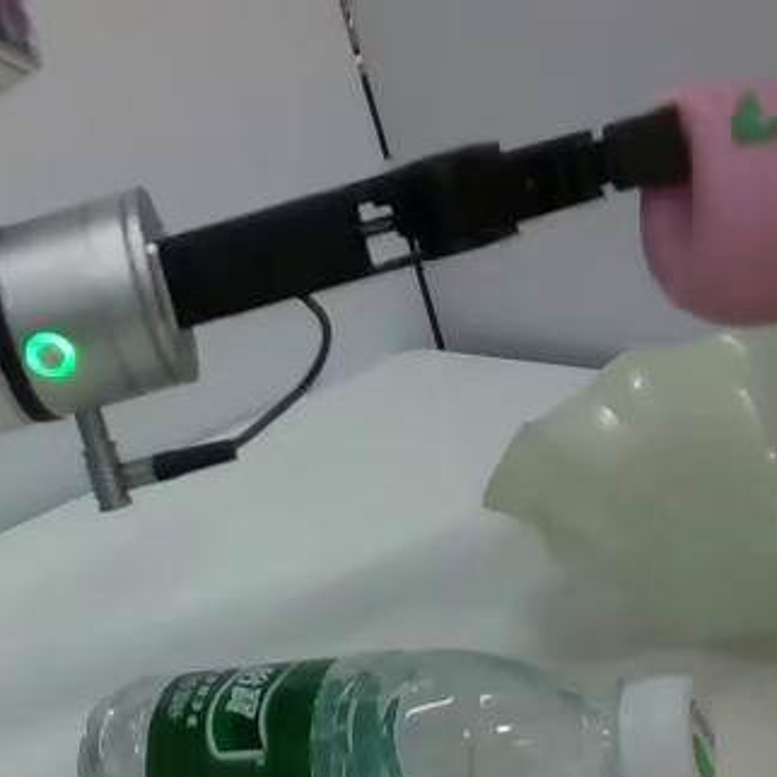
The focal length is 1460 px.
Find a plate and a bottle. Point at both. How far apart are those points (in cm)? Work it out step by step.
Plate: pixel (761, 520), depth ≈ 53.1 cm
Bottle: pixel (387, 766), depth ≈ 38.4 cm
Difference across the image ≈ 16.5 cm
Depth difference = 53.1 - 38.4 = 14.7 cm
Total distance = √(difference across the image² + depth difference²) = √(16.5² + 14.7²) = 22.1 cm
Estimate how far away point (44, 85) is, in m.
0.812
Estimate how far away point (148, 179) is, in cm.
84.8
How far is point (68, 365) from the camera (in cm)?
39.5
